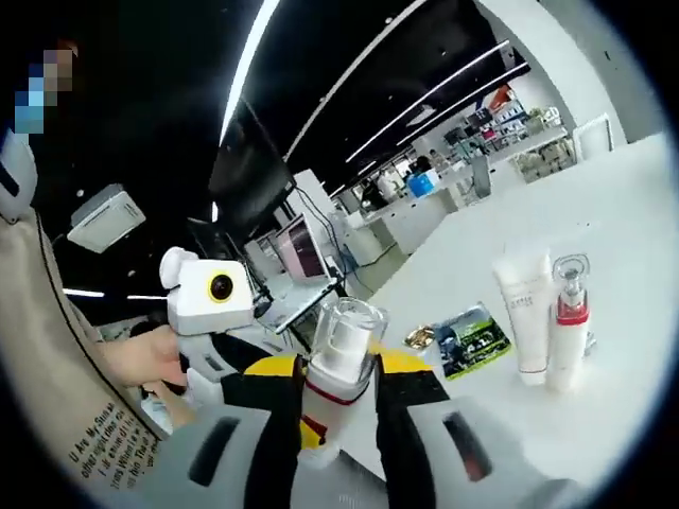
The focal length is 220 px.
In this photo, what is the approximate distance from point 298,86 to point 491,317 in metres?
2.975

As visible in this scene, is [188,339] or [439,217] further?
[439,217]

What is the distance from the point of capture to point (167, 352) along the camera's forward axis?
149 mm

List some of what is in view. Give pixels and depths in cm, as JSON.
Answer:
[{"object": "white tube", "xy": [525, 308], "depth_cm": 15.1}]

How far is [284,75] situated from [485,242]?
2.617m

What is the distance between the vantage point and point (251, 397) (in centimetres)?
6.4

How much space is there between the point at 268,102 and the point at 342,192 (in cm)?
342.9

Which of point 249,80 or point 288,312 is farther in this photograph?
point 249,80

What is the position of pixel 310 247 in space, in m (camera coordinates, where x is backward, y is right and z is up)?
(-0.739, -0.088, 0.022)

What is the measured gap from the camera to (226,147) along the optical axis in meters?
0.675

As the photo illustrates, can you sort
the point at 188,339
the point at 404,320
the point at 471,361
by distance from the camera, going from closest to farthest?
the point at 188,339 → the point at 471,361 → the point at 404,320

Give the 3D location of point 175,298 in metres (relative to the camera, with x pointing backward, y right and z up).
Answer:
(-0.145, -0.131, -0.036)

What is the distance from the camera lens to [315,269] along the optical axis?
76.2 cm

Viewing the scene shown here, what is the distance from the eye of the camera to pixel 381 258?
3.811 meters

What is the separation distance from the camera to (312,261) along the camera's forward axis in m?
0.758

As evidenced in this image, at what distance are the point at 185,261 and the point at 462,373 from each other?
1.253 feet

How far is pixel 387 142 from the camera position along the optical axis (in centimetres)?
498.2

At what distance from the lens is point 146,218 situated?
2.462m
